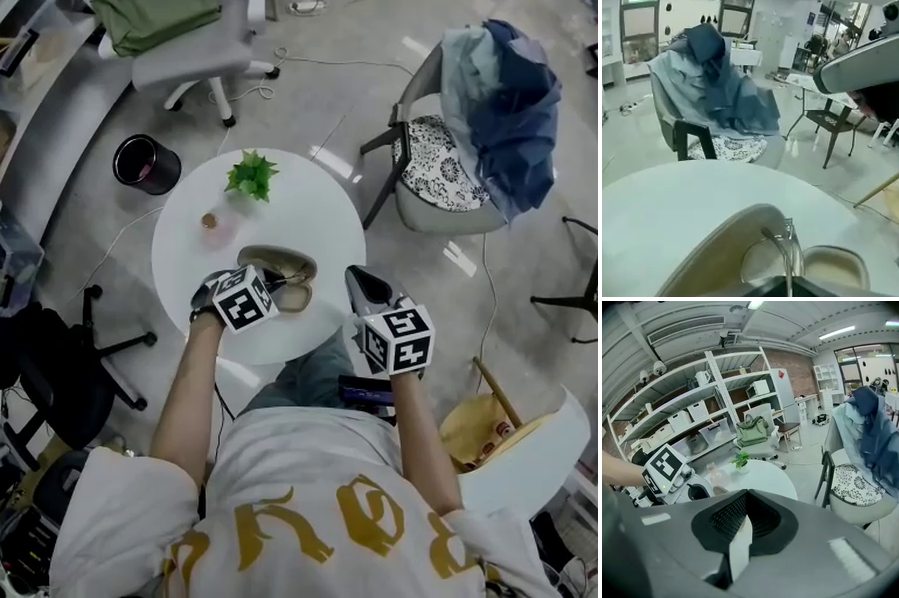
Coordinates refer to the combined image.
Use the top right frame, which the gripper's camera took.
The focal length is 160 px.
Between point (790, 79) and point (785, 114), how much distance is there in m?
0.994

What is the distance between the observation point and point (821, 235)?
16.7 cm

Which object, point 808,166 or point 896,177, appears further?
point 808,166

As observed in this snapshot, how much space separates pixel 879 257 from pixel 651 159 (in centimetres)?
155.2

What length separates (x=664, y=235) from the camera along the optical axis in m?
0.162

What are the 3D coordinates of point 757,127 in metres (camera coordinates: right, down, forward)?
(0.031, -0.103, 0.845)

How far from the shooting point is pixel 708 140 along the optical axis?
46.8 cm

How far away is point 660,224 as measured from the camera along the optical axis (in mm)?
173

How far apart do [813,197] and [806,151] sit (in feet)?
4.907

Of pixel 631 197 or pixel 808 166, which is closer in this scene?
pixel 631 197

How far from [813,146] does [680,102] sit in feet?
4.761

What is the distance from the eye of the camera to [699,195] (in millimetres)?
213

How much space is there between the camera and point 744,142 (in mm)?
723

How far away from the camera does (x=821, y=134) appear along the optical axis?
2019 millimetres

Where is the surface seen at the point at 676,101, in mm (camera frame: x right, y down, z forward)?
(-283, -185, 647)

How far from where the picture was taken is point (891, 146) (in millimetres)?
2123

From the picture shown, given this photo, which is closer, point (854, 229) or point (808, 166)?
point (854, 229)
